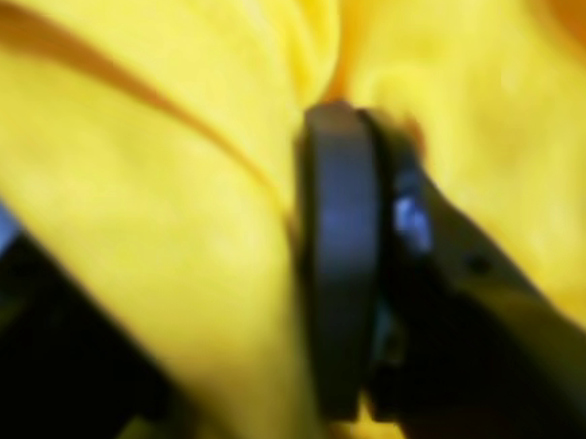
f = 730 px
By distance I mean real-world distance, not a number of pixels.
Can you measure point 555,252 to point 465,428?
1.9 inches
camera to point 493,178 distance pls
4.8 inches
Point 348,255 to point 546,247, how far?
1.7 inches
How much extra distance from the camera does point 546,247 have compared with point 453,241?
1.1 inches
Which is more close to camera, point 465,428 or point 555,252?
Point 465,428
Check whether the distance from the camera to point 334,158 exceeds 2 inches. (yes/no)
Yes
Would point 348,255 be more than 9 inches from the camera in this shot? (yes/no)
No
